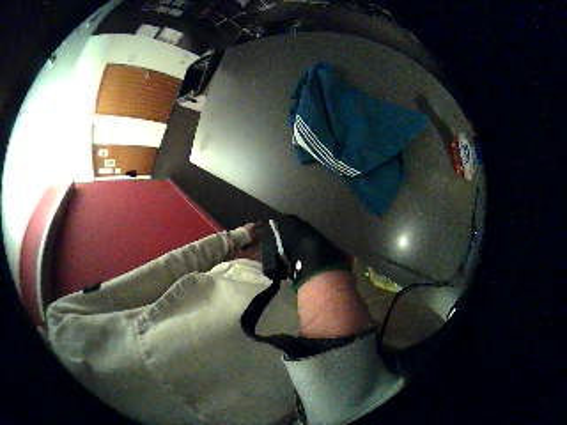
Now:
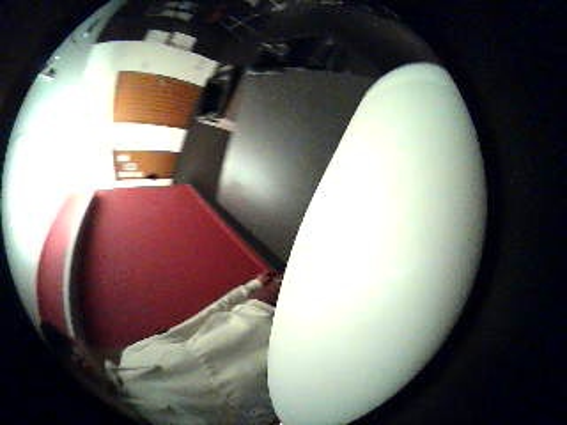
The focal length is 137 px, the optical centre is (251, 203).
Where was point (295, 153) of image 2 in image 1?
[267, 86]
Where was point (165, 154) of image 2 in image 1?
[144, 150]
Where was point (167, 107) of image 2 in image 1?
[149, 100]
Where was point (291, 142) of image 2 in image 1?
[263, 80]
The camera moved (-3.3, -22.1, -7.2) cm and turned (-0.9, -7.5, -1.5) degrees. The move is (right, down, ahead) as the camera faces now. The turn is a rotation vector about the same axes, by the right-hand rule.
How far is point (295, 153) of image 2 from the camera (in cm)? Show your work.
Match in image 1: (267, 86)
Lens distortion: too large to triangulate
Depth ≈ 41.1 cm
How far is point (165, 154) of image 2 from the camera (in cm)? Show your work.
Match in image 1: (144, 150)
Lens distortion: too large to triangulate
Depth ≈ 375.3 cm
